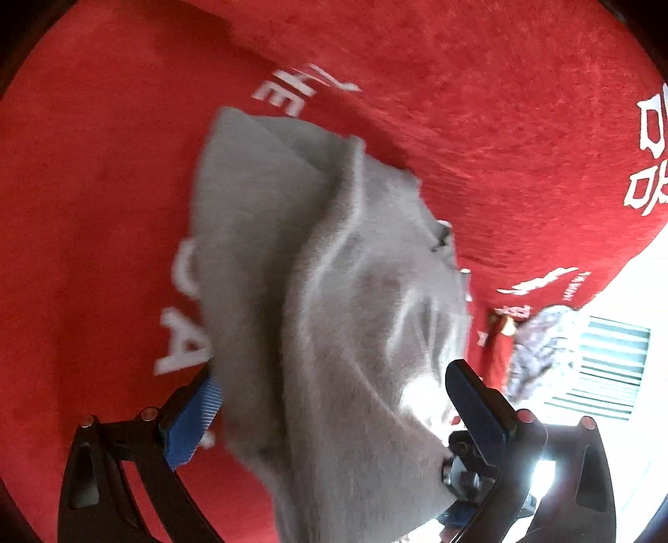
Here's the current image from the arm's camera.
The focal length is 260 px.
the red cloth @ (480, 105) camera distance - 12 centimetres.
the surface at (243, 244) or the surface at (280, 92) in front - The surface at (243, 244).
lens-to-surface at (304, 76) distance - 13 centimetres.
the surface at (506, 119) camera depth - 12 centimetres.
